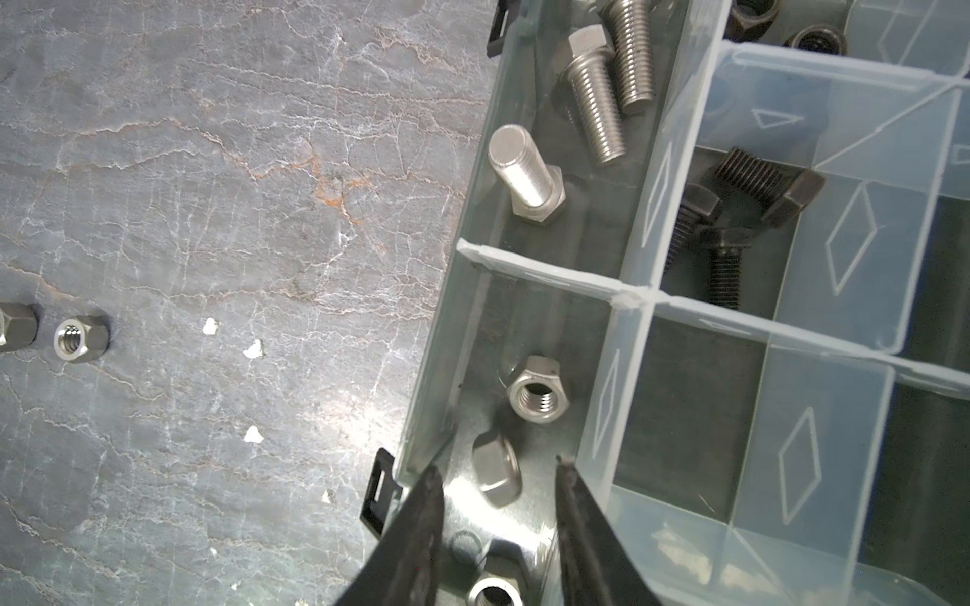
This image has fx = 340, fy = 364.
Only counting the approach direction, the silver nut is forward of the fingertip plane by 3.9 centimeters.
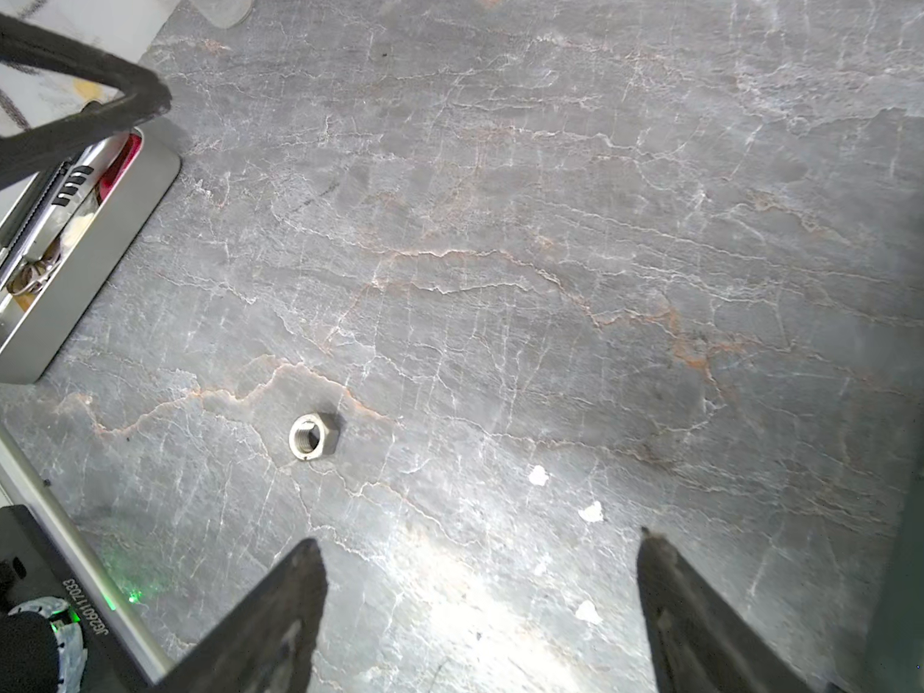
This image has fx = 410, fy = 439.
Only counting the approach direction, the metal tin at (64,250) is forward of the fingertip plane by 24.3 centimeters.
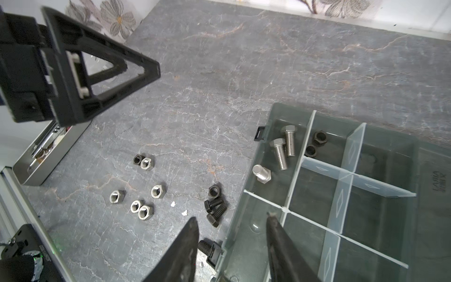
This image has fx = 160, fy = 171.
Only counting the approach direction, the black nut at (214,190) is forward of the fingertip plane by 16.0 centimeters.
